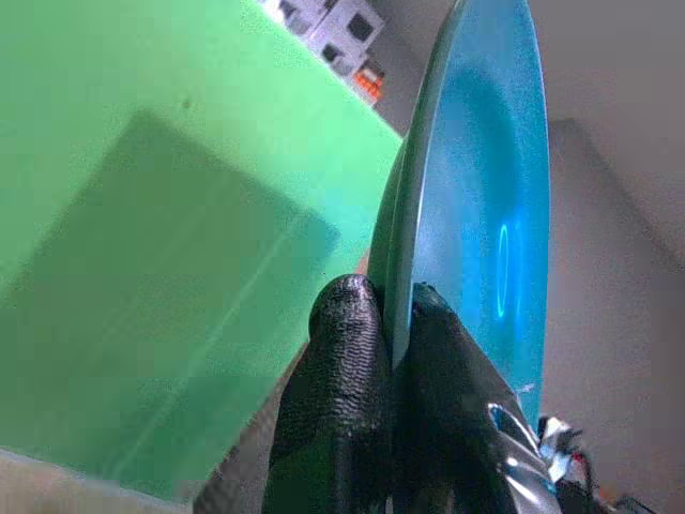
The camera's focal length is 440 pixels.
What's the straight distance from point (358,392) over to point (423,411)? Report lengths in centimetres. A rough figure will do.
About 1 centimetre

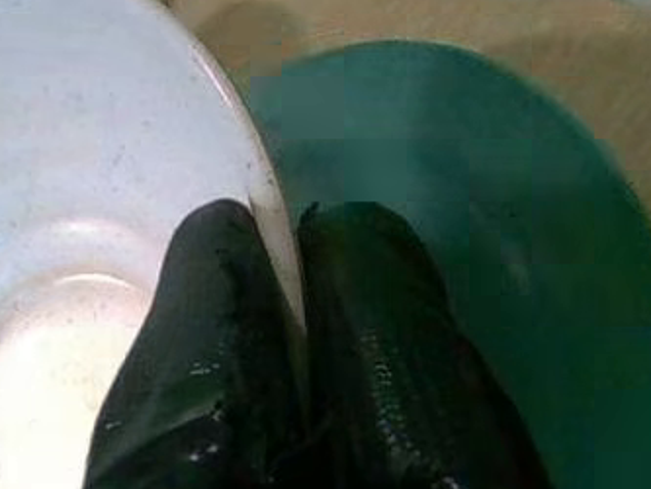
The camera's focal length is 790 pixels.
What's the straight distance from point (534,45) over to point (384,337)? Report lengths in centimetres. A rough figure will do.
About 21 centimetres

